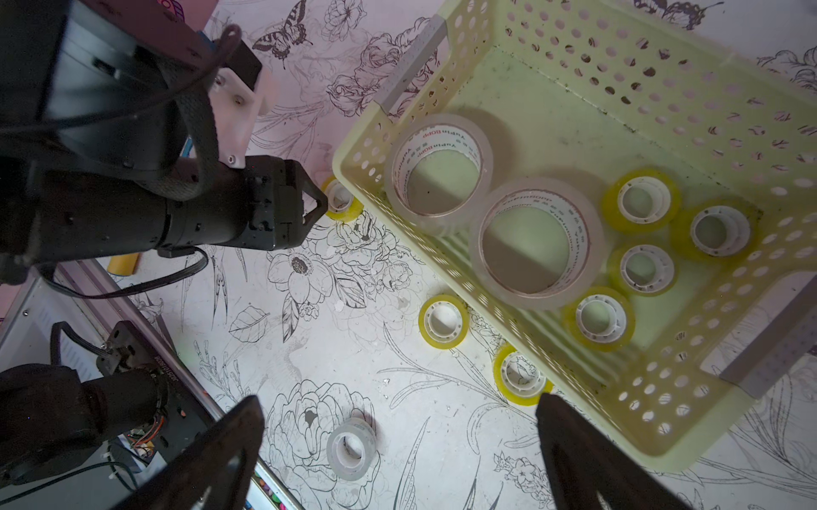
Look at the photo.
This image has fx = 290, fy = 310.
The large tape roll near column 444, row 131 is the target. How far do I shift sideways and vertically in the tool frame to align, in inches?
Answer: 1.5 in right, then 2.4 in up
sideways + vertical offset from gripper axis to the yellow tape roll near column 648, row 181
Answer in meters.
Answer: 0.200 m right, then 0.030 m up
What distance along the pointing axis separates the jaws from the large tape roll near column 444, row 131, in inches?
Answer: roughly 8.7 in
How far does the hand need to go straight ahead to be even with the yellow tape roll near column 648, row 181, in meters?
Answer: roughly 0.172 m
